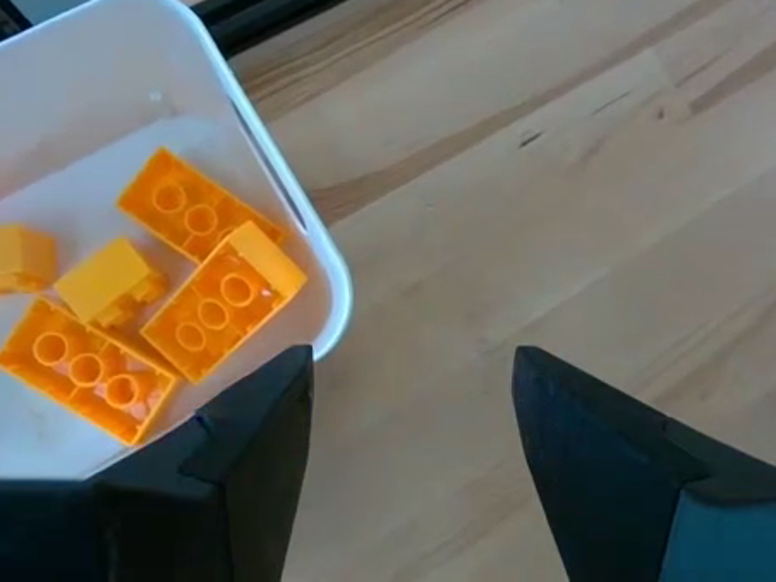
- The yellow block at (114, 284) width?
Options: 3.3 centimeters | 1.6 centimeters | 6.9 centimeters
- 3.3 centimeters
